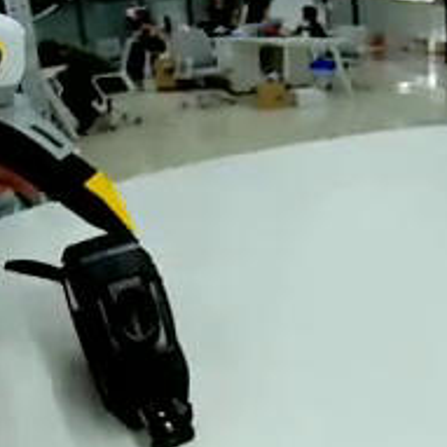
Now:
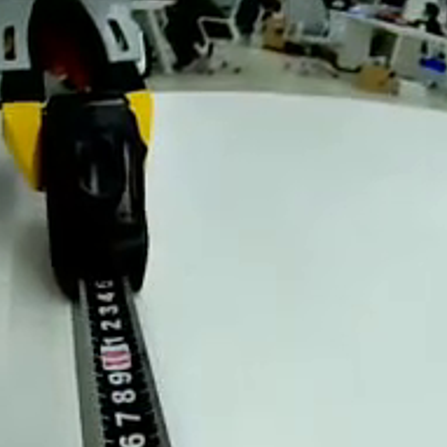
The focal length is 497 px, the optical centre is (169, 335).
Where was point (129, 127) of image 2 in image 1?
[149, 268]
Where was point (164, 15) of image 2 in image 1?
[58, 81]
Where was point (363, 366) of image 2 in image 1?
[390, 415]
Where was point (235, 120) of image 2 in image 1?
[186, 197]
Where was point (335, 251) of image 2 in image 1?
[329, 315]
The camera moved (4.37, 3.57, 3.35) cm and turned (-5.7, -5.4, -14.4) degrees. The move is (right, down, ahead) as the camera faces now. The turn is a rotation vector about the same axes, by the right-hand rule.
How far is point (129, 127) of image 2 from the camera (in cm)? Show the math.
Match in image 1: (149, 268)
Lens distortion: too large to triangulate
Depth by eye ~ 21.8 cm
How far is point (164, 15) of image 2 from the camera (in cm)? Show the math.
Match in image 1: (58, 81)
Lens distortion: too large to triangulate
Depth by eye ~ 374.2 cm
